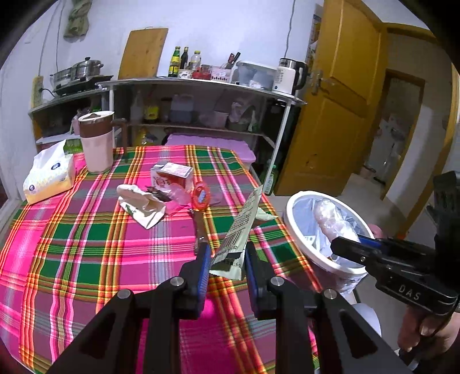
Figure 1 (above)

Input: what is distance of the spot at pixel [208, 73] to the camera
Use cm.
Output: 88.2
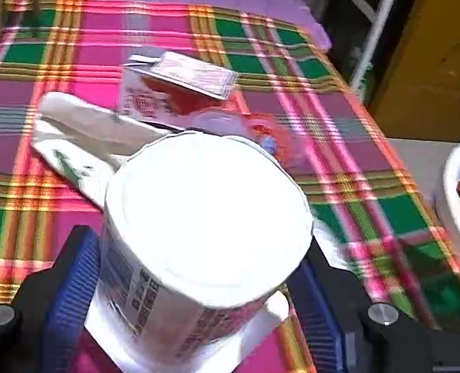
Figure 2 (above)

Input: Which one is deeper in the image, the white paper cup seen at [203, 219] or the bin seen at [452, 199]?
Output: bin
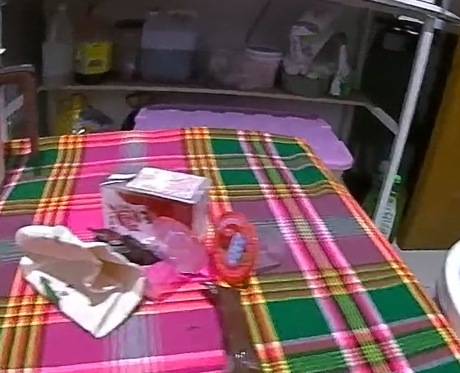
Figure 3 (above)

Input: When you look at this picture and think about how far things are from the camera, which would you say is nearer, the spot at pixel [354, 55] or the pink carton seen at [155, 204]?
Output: pink carton seen at [155, 204]
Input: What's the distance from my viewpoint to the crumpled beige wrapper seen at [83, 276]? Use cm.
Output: 23.4
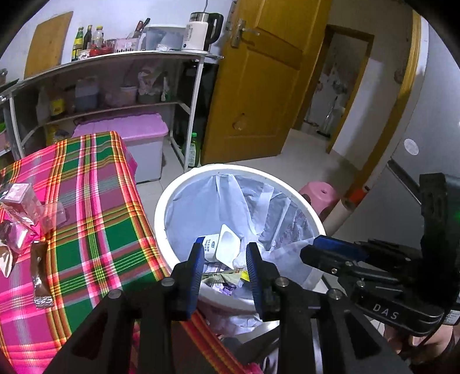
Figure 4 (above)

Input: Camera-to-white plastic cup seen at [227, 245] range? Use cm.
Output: 28.3
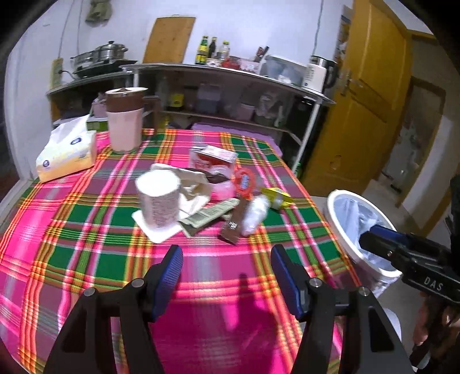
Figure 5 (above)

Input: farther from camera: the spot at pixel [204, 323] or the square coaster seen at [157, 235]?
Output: square coaster seen at [157, 235]
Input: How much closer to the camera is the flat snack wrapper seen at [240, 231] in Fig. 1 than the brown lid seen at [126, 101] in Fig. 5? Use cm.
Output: 13.6
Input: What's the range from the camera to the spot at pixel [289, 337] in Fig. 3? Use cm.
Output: 24.2
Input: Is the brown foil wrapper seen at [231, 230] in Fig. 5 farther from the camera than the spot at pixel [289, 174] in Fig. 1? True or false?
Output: False.
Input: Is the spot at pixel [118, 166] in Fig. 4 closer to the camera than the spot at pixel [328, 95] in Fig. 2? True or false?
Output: True.
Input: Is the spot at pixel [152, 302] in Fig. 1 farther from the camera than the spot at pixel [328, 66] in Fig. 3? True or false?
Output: False.
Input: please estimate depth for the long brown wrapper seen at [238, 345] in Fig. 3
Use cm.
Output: 23.3
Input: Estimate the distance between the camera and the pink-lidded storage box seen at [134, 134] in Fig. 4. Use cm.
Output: 74.3
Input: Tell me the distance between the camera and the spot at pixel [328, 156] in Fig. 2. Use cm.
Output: 32.3
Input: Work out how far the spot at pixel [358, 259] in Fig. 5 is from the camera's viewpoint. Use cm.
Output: 21.0
